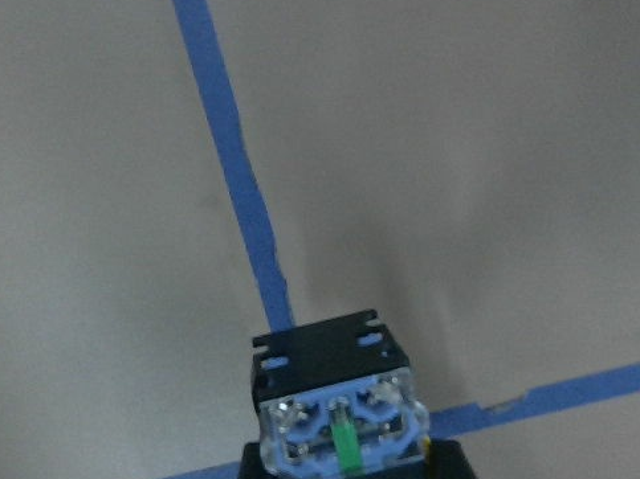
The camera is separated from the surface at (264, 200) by 7.6 inches.
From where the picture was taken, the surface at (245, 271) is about 7.8 inches away.
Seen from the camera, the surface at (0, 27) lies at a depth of 7.4 inches.
